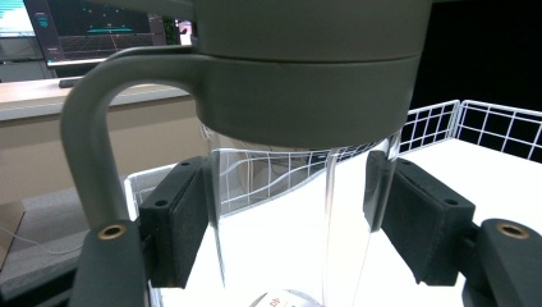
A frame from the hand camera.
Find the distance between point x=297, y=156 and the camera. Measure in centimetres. 6.3 centimetres
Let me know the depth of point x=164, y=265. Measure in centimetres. 7.2 centimetres
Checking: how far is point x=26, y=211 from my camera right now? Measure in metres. 1.689 metres
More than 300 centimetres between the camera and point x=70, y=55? No
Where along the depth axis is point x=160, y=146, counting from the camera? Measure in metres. 1.437 metres
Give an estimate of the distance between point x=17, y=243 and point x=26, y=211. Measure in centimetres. 33.4 centimetres
